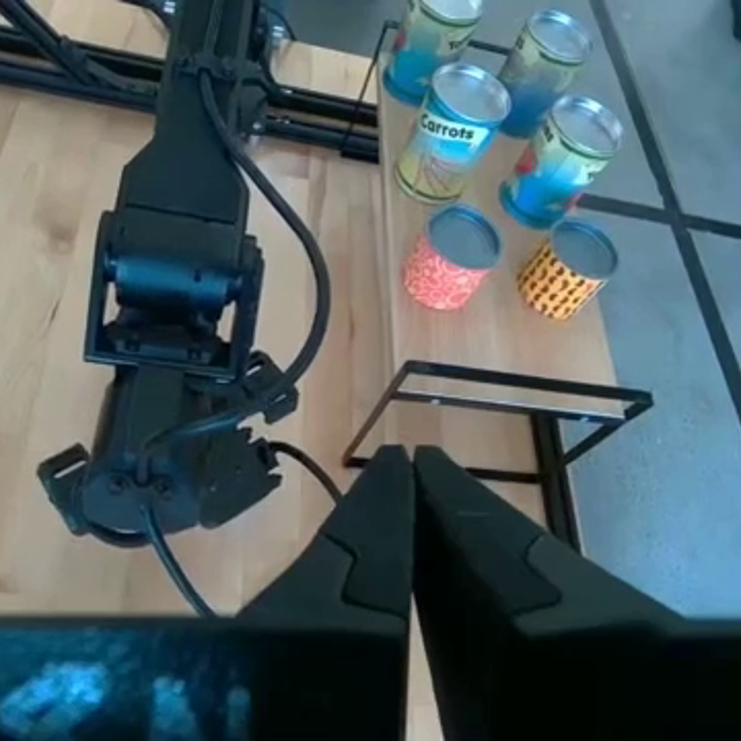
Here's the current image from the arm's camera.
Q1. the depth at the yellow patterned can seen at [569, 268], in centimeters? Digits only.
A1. 53.2

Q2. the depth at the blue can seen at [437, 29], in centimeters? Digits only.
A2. 60.3

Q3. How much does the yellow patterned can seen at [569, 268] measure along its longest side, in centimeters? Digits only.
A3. 8.2

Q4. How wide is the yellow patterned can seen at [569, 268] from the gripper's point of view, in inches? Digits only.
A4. 2.2

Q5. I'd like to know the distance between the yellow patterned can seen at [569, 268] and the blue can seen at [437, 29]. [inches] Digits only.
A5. 10.1

